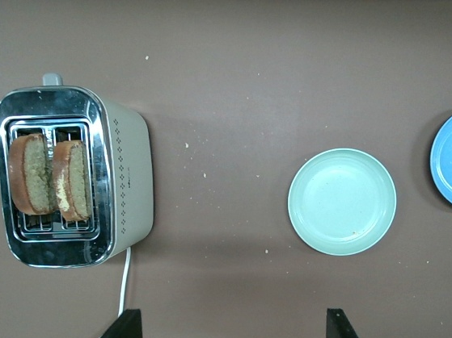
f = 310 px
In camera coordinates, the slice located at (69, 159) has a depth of 37.7 centimeters.
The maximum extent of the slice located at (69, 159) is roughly 9.8 centimeters.
